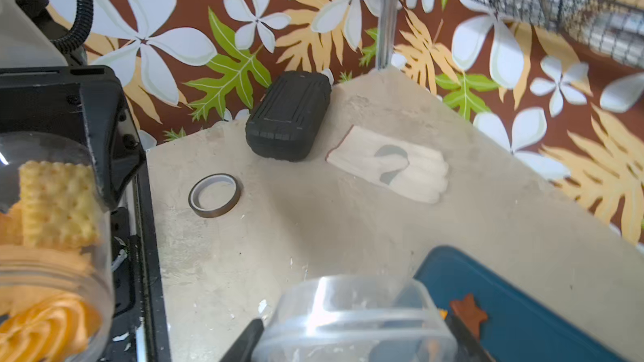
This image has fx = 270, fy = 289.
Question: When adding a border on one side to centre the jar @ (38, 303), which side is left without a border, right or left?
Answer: Right.

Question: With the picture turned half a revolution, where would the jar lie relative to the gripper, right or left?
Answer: Right.

